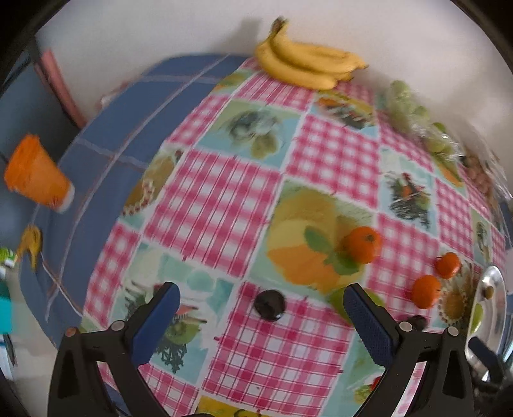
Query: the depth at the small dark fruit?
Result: 0.15 m.
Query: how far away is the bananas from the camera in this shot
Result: 0.25 m.
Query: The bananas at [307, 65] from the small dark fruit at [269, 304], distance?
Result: 0.36 m.
